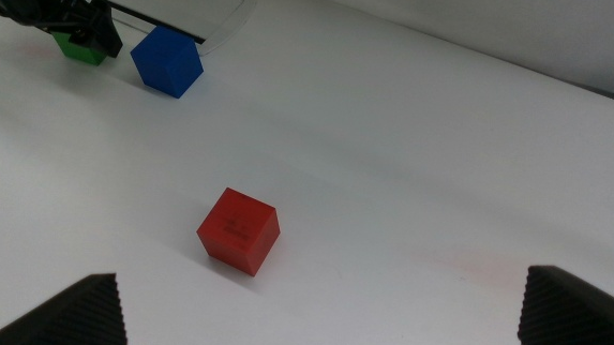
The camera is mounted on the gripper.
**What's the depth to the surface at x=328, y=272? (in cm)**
43.7 cm

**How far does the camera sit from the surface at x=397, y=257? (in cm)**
44.3 cm

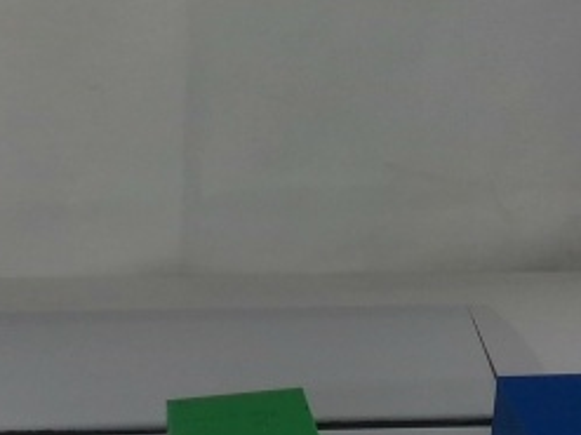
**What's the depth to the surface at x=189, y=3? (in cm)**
50.6 cm

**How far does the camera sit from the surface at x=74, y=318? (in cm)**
51.8 cm

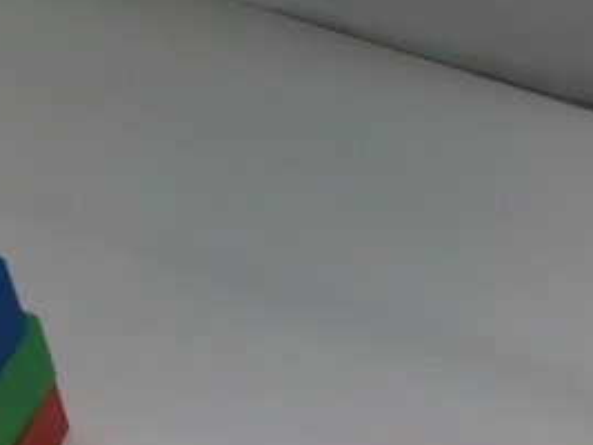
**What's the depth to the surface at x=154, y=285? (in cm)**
53.7 cm

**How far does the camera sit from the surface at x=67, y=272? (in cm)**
53.9 cm

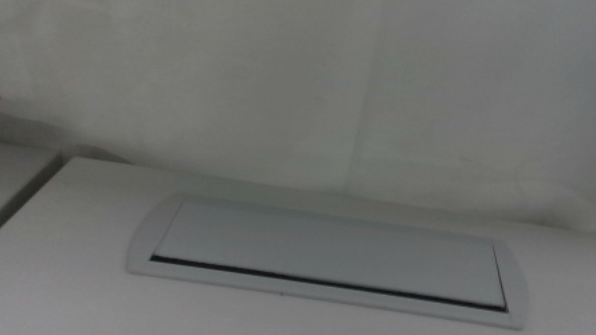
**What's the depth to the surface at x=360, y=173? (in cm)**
60.3 cm

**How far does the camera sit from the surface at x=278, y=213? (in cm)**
57.3 cm

